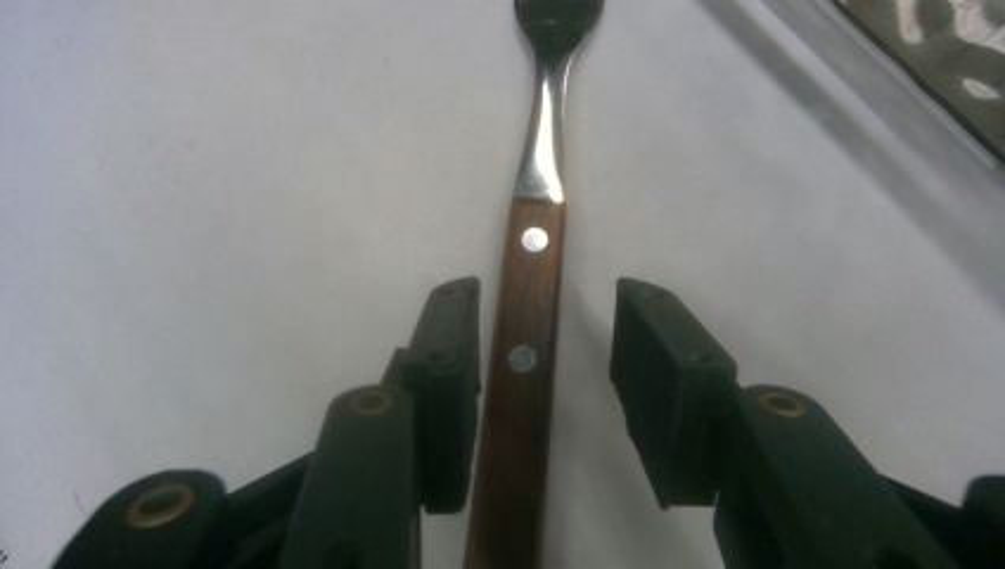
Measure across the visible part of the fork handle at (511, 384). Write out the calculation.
True size: about 1.2 cm
Opposite edges: (489, 382), (551, 388)
Size in pixels = sqrt((551 - 489)^2 + (388 - 382)^2) = 62 px
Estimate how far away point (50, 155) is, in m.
0.139
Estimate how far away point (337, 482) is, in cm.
5.3
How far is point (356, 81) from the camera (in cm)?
13.8
